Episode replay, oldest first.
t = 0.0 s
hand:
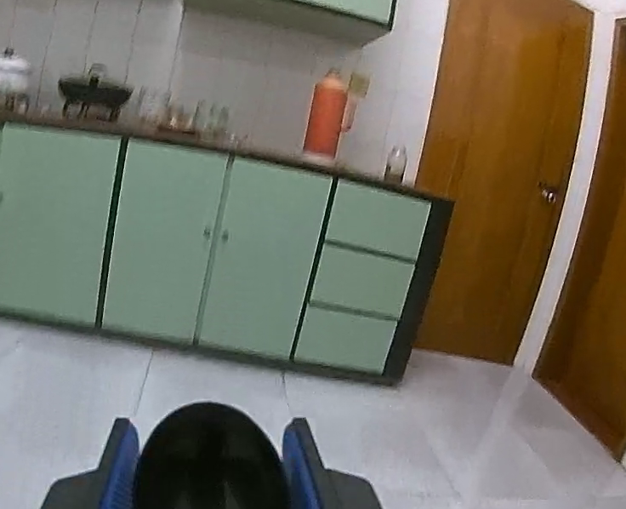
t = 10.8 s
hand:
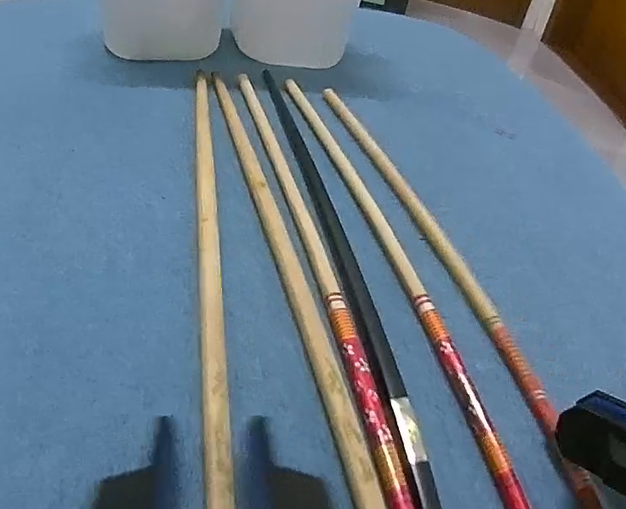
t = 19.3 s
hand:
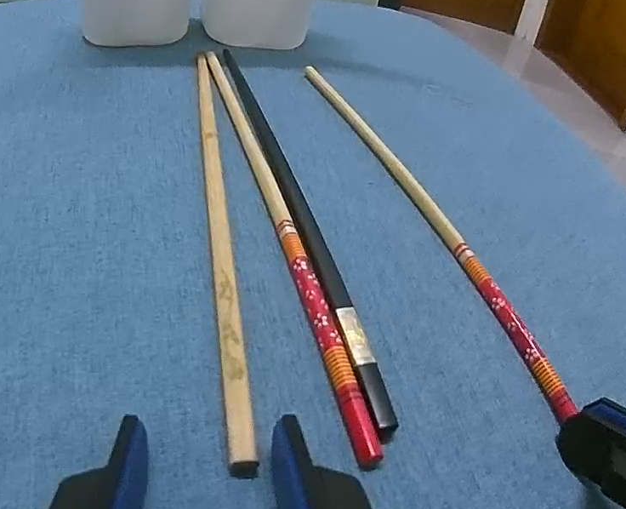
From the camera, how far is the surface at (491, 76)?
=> 0.37 meters
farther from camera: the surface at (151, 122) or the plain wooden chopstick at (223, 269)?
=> The surface at (151, 122)
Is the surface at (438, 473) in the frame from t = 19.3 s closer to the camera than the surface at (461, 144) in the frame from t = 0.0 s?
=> Yep
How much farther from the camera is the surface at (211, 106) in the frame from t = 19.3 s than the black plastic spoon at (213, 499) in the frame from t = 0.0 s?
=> 0.13 meters
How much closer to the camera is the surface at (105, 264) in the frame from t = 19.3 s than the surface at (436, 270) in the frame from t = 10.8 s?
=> 0.04 meters
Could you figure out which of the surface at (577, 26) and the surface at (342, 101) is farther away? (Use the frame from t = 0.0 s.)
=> The surface at (577, 26)
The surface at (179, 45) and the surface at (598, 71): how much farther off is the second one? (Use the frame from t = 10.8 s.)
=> 2.05 meters
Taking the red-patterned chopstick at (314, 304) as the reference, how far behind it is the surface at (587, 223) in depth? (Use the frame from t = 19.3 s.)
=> 0.09 meters
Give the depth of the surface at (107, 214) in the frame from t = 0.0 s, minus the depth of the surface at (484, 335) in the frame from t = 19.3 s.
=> 1.56 meters
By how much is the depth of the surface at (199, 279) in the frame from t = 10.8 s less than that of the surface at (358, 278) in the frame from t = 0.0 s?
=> 1.76 meters
